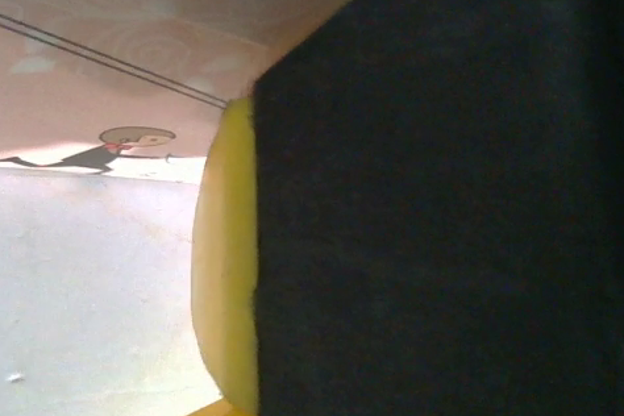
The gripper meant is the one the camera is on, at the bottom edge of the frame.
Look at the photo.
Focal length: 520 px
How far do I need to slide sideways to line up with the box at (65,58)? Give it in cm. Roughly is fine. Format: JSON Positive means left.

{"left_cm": 3}

